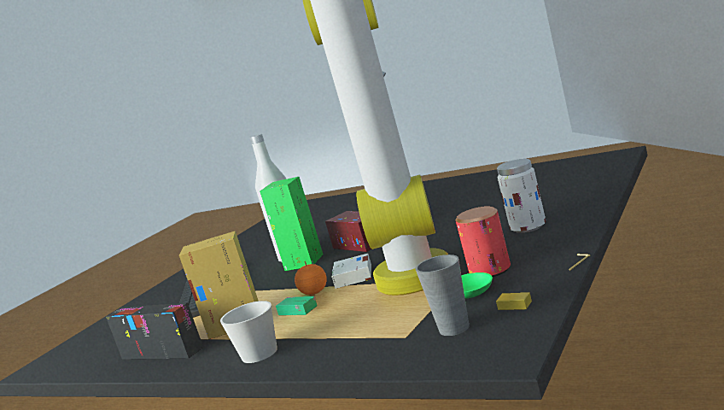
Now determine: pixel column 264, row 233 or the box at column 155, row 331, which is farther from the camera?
pixel column 264, row 233
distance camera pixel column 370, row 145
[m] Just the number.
1.26
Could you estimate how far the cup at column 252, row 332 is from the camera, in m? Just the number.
1.18
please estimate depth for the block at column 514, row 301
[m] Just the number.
1.11
